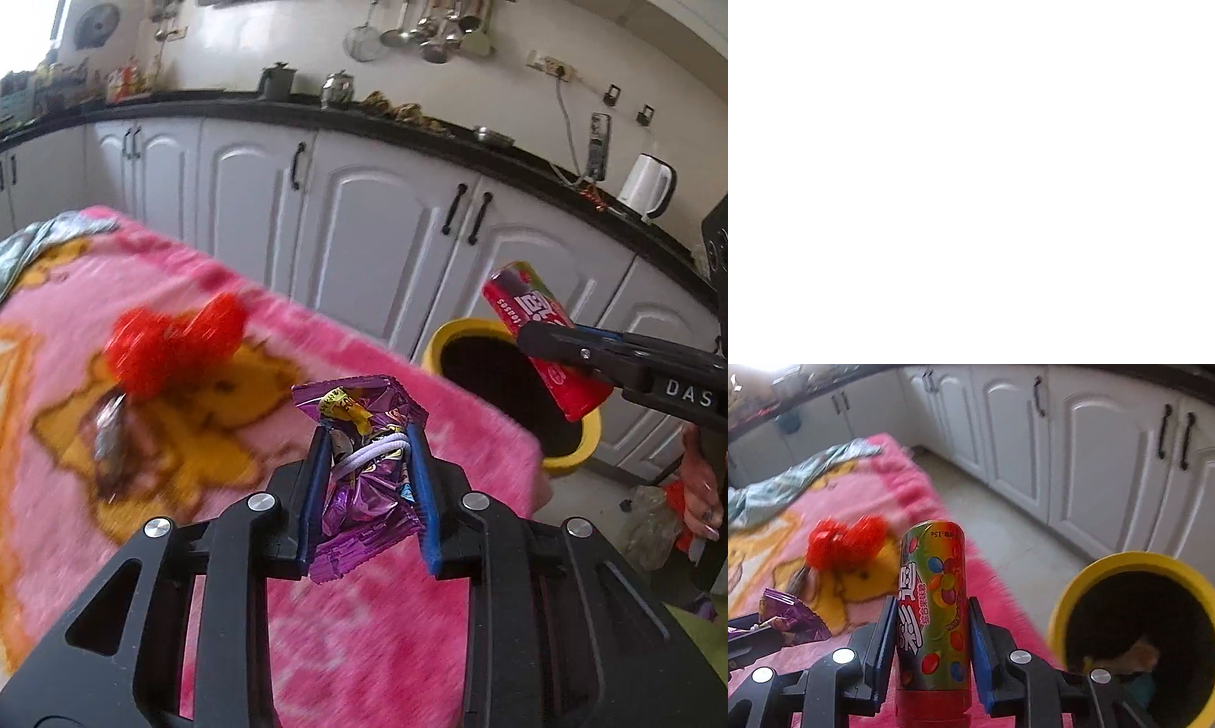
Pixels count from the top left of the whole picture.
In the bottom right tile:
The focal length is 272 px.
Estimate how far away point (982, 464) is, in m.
1.220
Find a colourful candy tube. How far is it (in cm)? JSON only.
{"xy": [932, 623], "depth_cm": 10.0}
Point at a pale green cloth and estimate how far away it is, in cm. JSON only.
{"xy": [758, 504], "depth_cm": 52.3}
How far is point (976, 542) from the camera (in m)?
1.155
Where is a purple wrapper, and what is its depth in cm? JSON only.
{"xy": [792, 615], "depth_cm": 15.4}
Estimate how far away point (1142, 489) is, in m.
0.508
